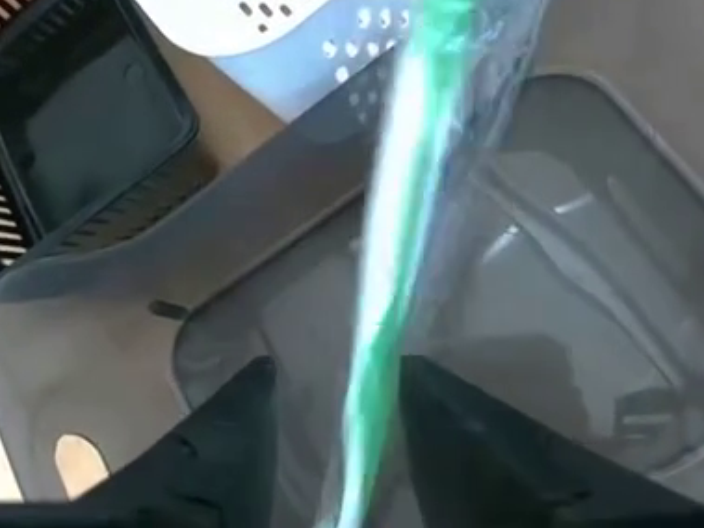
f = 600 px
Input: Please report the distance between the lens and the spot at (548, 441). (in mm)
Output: The camera is 73 millimetres from the spot at (548, 441).
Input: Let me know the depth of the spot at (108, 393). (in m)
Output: 0.174 metres, roughly.
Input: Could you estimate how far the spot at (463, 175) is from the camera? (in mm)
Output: Roughly 202 millimetres.
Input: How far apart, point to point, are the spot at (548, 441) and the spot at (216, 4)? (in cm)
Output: The distance is about 11.4 centimetres.
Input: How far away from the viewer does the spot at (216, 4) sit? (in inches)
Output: 5.3 inches or so.
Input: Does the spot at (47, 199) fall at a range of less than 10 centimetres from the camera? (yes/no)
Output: No
